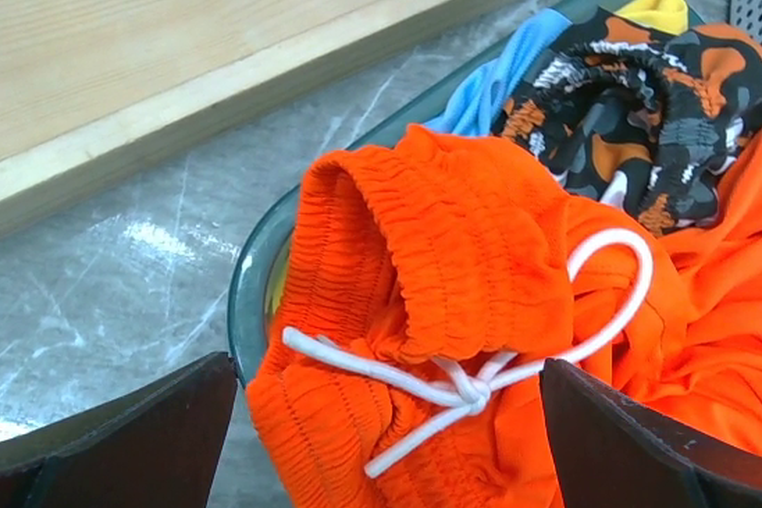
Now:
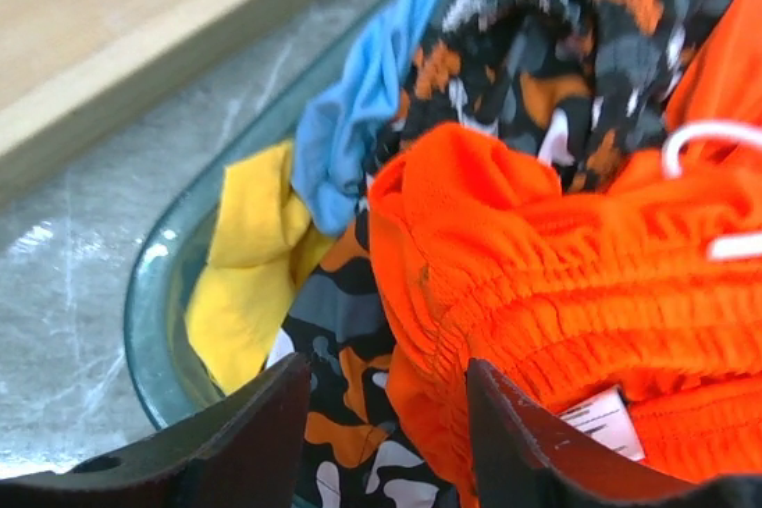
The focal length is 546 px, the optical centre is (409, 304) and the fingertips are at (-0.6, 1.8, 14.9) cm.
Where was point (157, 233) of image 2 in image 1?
[261, 223]
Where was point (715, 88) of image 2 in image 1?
out of view
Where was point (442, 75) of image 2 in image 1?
[527, 126]
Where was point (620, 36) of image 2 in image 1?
[685, 117]
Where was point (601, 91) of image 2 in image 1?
[661, 160]
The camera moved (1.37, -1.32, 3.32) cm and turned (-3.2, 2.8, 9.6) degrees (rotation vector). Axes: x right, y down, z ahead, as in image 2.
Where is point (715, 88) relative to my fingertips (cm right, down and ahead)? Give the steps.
Match in image 1: out of view, so can't triangulate
Estimated depth ~ 23.0 cm
Right of the camera ~ 13.1 cm
Down from the camera ~ -9.2 cm
From the fingertips = (right, down, depth) - fingertips = (13.1, -9.2, 23.0) - (-0.6, 1.8, 14.9) = (13.7, -11.0, 8.1) cm
Between the fingers? no
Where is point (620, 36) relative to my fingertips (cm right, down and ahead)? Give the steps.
Match in image 1: (685, 117)
Lens distortion: small
Corrected for the turn = (685, 117) rotated by (3.2, -2.8, -9.6) degrees = (621, 45)
Disparity in y = 45 - 36 = 9 px, too small to triangulate
Estimated depth ~ 19.5 cm
Right of the camera = (x - centre x) * depth / focal length = (620 - 409) * 19.5 / 546 = 7.5 cm
Down from the camera = (y - centre y) * depth / focal length = (36 - 304) * 19.5 / 546 = -9.6 cm
From the fingertips = (right, down, depth) - fingertips = (7.5, -9.6, 19.5) - (-0.6, 1.8, 14.9) = (8.1, -11.4, 4.6) cm
Between the fingers? no
